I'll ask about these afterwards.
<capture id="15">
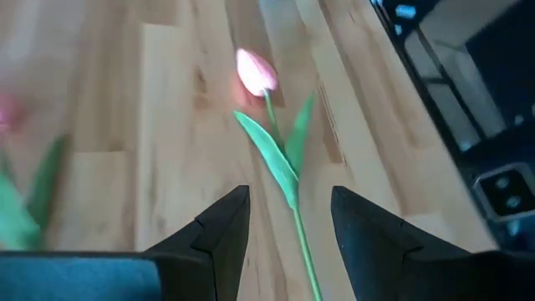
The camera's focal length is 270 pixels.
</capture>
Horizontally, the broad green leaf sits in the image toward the left.
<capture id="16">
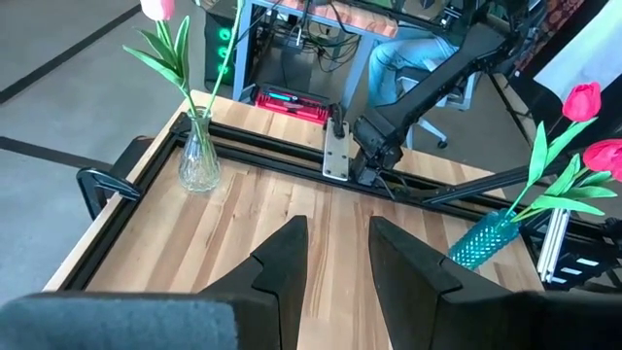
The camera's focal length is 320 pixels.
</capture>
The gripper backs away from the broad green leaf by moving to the left.
